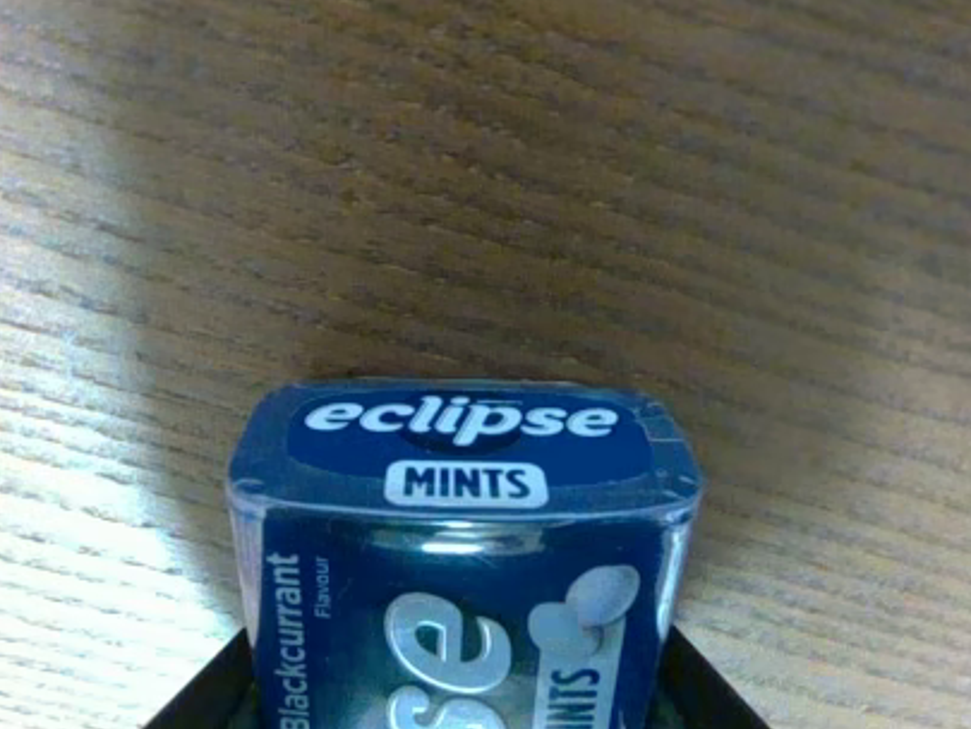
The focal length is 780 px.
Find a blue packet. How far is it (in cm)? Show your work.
Location: (461, 511)
Endpoints: (243, 595), (674, 595)
Apparent size = 674 - 243 = 431 px
Actual size ≈ 3.8 cm
Distance = focal length * actual size / apparent size = 780 * 3.8 / 431 = 6.9 cm
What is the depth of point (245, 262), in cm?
7.7
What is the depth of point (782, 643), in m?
0.096
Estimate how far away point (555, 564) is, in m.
0.065
